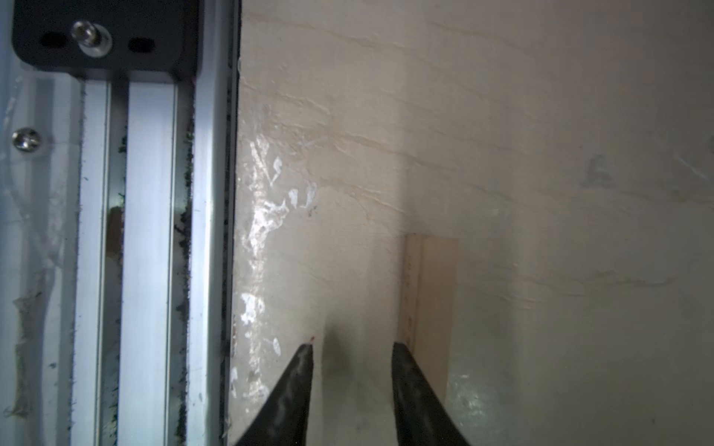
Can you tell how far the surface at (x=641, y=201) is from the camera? 0.12 metres
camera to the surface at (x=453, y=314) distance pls 0.12 metres
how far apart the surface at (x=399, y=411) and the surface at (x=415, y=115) 0.11 metres
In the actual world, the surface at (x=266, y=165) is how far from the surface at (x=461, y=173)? 0.09 metres
